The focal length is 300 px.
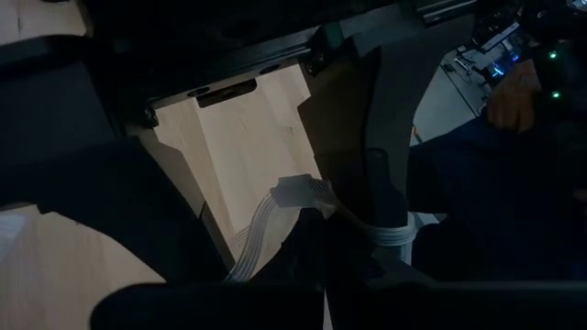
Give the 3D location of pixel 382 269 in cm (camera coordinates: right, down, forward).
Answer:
(1.9, 2.2, 6.3)

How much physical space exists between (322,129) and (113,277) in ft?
0.841

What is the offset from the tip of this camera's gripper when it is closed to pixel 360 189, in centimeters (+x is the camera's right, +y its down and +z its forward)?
(0.9, -1.3, -2.5)

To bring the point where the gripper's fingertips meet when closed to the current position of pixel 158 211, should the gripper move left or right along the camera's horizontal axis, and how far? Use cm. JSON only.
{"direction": "left", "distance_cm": 3.9}

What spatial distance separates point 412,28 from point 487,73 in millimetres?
5352

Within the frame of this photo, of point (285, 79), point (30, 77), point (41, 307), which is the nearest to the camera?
point (30, 77)

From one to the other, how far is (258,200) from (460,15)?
336mm

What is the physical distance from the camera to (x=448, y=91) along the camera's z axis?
3488 millimetres

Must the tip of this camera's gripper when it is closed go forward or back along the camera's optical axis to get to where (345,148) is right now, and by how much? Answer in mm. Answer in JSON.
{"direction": "back", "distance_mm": 24}

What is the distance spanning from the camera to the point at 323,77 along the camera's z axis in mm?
87

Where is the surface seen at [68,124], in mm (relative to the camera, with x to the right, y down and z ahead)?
(-40, -8, 52)

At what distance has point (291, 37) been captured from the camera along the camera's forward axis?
80 millimetres

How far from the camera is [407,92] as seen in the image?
2.82 inches

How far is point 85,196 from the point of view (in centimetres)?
5.6

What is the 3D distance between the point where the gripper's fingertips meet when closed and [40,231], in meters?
0.264

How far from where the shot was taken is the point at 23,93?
0.050m

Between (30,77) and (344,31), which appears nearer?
(30,77)

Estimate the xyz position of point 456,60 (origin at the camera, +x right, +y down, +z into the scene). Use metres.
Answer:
(2.301, -1.540, 4.210)

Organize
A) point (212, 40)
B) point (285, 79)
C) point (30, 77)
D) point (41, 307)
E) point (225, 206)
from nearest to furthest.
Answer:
point (30, 77), point (212, 40), point (41, 307), point (225, 206), point (285, 79)

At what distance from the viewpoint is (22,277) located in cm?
22.6

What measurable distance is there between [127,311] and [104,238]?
28.3 cm

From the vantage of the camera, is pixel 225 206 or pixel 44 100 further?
pixel 225 206

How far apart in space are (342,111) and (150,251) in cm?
5.9

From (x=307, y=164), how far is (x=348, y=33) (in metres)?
0.391

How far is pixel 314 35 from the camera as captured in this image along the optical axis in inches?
3.20

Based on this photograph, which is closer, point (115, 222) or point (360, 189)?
point (115, 222)

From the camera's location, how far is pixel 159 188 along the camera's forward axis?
6.0 cm
